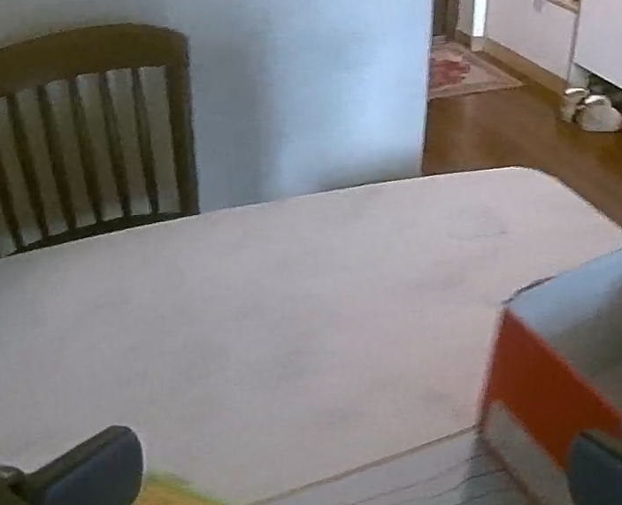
Which is closest to the camera between the spot at pixel [502, 493] and the spot at pixel [341, 377]?
the spot at pixel [502, 493]

Estimate the real-world distance between the spot at pixel [28, 309] and the spot at pixel [502, 493]. Give it in mm.
393 millimetres

Could you estimate how much farther the spot at pixel [374, 247] is from the camera than the spot at pixel [610, 411], in mm?
305 millimetres

what is distance of the spot at pixel [28, 309] to the camera
Give it in mm.
513 millimetres

Give the depth of the spot at pixel [190, 374] relative to the camera. Give it in mm.
459 millimetres

what depth is the spot at pixel [448, 473] at
Give it in mm.
367 millimetres

